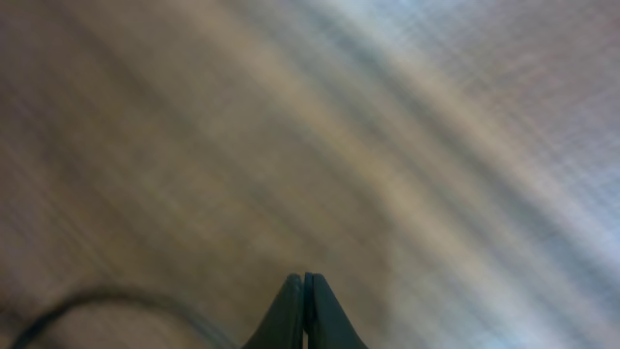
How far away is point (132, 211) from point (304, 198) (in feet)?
0.204

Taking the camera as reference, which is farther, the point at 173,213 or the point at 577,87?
the point at 173,213

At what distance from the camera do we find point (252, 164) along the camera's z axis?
10.2cm

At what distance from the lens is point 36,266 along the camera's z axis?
0.388 ft

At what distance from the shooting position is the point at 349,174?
97 mm

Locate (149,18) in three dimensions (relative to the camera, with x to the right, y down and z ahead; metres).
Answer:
(-0.054, -0.053, 0.106)

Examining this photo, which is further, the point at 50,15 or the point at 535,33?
the point at 50,15

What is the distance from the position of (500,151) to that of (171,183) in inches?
4.09

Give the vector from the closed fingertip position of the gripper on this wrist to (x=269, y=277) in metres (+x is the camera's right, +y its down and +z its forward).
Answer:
(-0.012, -0.001, 0.008)

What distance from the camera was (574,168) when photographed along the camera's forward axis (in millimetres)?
87

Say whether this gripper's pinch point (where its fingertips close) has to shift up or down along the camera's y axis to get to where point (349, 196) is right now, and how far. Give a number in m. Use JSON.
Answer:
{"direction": "up", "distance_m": 0.028}

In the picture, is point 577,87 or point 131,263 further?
point 131,263

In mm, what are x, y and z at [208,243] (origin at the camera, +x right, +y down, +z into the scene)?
(-33, 24, 106)

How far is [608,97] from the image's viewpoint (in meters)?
0.085

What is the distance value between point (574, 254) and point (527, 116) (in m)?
0.041

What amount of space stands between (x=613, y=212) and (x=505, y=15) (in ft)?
0.204

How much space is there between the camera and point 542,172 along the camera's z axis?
0.088 metres

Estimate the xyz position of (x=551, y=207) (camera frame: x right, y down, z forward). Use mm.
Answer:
(70, 10, 88)

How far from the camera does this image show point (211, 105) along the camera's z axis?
4.09 inches

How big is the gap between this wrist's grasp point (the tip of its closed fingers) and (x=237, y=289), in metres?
0.025

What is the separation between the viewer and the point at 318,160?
0.324ft

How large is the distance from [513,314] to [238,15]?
0.124 m

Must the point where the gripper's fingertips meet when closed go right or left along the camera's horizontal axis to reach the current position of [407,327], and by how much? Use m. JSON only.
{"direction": "right", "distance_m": 0.031}

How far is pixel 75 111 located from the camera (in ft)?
0.370
